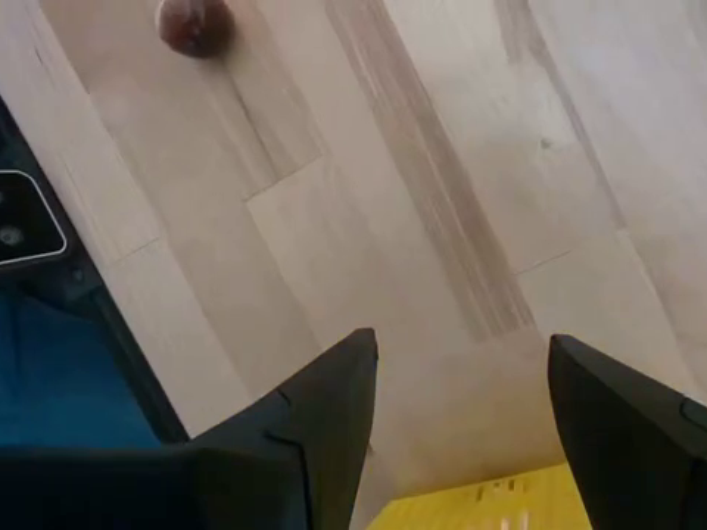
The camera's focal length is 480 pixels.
the yellow basket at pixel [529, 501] lateral offset relative to the gripper	right by 1 inch
the yellow basket ahead of fingertips along the approach axis	2 inches
